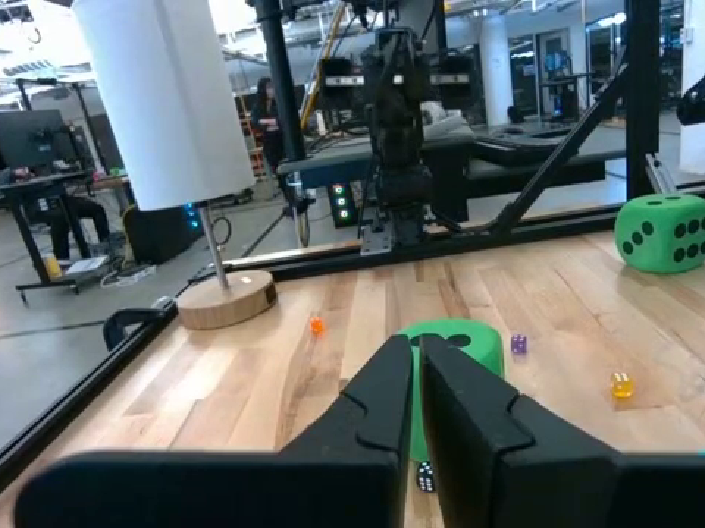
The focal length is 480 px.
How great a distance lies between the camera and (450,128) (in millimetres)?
1135

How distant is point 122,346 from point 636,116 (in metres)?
0.799

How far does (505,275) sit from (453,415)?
58.2cm

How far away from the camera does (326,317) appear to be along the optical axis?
0.613 metres

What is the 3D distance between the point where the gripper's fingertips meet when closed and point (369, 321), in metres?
0.468

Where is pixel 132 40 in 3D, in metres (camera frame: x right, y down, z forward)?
(-0.241, -0.246, 0.530)

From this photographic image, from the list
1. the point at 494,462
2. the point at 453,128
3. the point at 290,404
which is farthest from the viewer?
the point at 453,128

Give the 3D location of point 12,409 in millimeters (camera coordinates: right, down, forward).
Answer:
(-1699, 732, 2423)

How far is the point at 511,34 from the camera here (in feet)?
12.854

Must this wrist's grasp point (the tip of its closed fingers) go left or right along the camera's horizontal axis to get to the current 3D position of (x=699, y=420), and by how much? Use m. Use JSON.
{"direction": "right", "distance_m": 0.225}

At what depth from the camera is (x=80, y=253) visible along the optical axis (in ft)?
14.602

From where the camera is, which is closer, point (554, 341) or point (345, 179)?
point (554, 341)

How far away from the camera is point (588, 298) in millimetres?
520

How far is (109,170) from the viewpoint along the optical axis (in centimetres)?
487.1

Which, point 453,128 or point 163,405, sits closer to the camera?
point 163,405

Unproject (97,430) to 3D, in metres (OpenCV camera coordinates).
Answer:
(-0.242, 0.159, 0.459)

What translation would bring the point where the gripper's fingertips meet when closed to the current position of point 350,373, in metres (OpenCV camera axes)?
(-0.017, 0.088, 0.361)

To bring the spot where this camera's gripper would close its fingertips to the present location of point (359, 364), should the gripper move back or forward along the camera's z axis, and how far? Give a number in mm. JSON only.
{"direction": "forward", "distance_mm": 374}

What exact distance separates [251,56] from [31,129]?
186.0cm

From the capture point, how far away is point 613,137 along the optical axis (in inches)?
39.58

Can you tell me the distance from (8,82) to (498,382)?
6129 millimetres

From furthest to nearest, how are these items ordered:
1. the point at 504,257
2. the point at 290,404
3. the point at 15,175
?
the point at 15,175 → the point at 504,257 → the point at 290,404

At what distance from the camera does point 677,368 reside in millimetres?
371

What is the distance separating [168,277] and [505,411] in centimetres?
432.9

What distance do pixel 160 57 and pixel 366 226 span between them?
424 mm

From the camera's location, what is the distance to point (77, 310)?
12.269ft

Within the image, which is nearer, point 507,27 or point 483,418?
point 483,418
